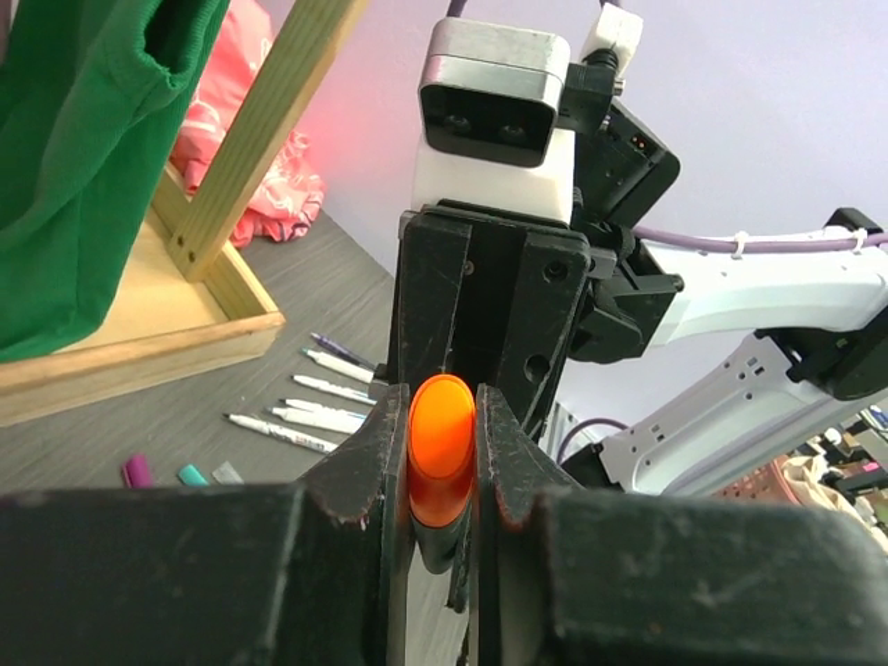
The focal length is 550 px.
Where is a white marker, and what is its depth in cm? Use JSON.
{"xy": [260, 426], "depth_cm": 47.7}
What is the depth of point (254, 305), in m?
0.51
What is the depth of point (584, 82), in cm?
15.9
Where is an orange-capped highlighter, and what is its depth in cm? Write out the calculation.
Pixel: (441, 410)
Edges: (441, 375), (441, 526)
Size in pixels = 526 - 375 = 151 px
Physical size ≈ 3.5 cm
Depth = focal length * physical size / size in pixels = 550 * 3.5 / 151 = 12.7 cm
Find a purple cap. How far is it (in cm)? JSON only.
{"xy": [136, 475], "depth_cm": 37.7}
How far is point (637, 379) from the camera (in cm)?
85.5
